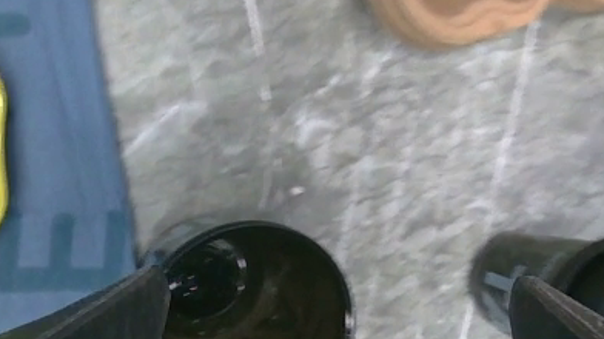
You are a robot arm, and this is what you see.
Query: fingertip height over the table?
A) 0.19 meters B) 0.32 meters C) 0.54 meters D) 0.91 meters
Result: A
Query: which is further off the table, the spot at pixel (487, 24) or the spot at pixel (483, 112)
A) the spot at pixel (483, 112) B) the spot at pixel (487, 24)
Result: B
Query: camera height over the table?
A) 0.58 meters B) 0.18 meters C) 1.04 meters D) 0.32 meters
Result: D
